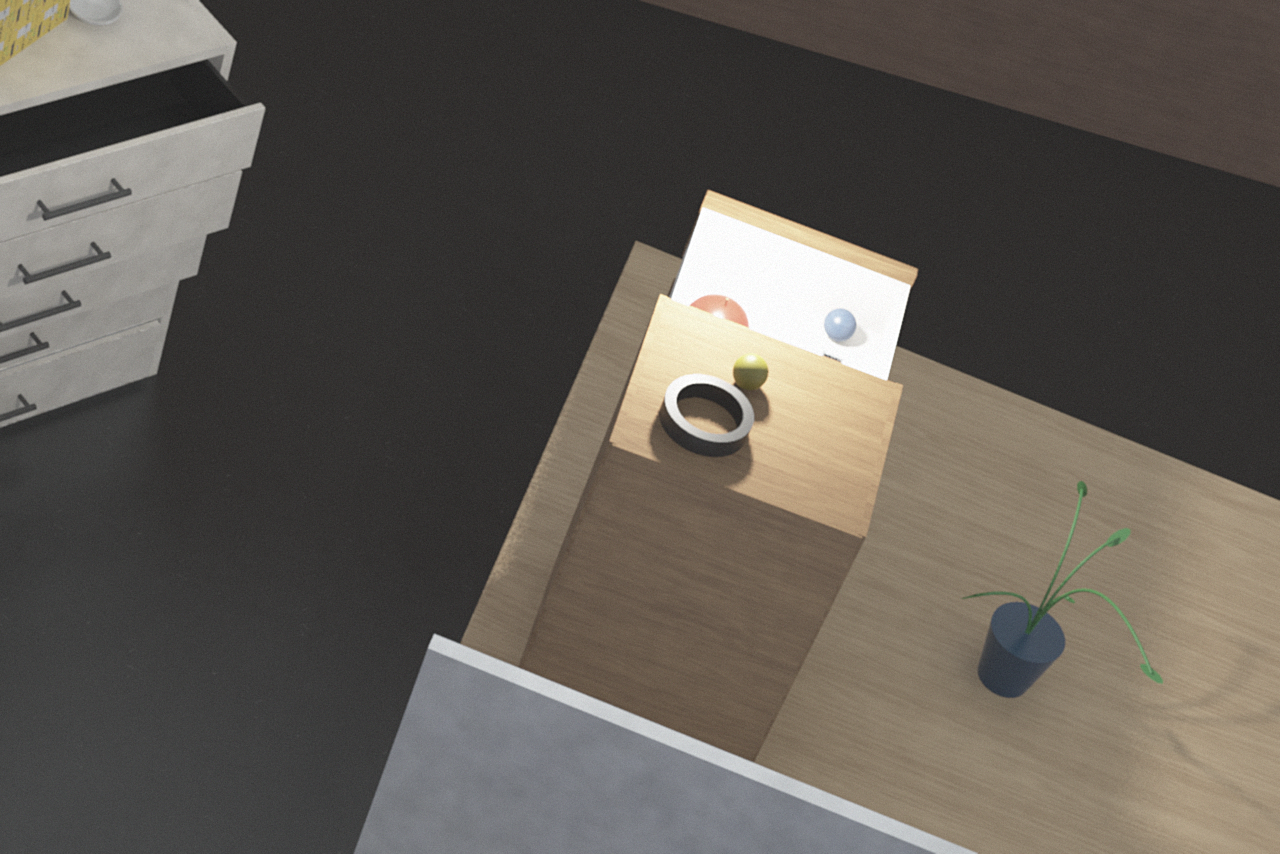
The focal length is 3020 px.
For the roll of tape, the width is 0.10 m.
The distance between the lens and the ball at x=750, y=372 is 3.28 m.
